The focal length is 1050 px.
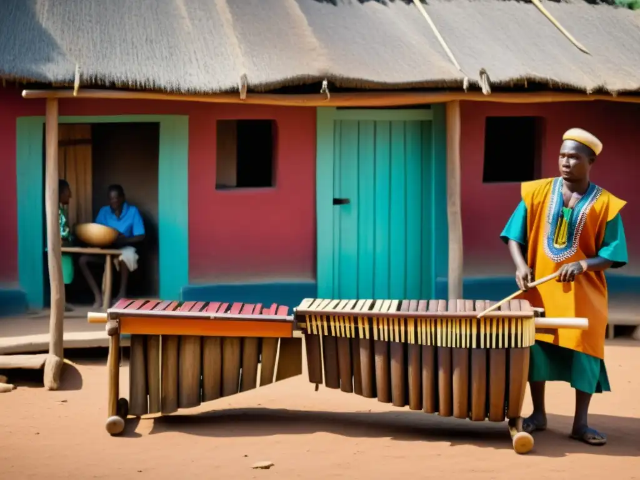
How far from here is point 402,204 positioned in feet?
33.3

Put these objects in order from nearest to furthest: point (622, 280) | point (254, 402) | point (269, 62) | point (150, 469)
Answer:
point (150, 469), point (254, 402), point (269, 62), point (622, 280)

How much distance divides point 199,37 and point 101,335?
8.74 ft

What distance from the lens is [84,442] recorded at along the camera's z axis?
6.39 m

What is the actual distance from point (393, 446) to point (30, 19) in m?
4.94

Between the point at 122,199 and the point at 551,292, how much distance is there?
5011 mm

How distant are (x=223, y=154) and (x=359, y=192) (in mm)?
1755

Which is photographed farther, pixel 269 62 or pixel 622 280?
pixel 622 280

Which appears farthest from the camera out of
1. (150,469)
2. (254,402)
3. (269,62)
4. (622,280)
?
(622,280)

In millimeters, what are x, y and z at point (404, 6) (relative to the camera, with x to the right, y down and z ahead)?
(824, -2272, 10258)

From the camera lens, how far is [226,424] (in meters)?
6.73

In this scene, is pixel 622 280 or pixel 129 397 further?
pixel 622 280

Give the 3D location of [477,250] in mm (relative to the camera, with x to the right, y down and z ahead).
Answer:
(1536, 107, 10297)

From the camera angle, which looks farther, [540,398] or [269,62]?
[269,62]

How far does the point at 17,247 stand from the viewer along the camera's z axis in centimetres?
942

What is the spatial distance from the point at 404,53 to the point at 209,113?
187cm

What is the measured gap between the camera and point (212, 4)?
9586 mm

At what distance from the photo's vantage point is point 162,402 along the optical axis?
21.1ft

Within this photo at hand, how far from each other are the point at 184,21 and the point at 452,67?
2366mm

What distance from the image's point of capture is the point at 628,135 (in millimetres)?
10609

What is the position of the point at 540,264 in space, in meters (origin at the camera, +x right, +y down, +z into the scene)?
(1.31, 0.15, 6.29)

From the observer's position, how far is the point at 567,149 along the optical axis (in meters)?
6.13

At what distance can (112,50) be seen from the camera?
337 inches
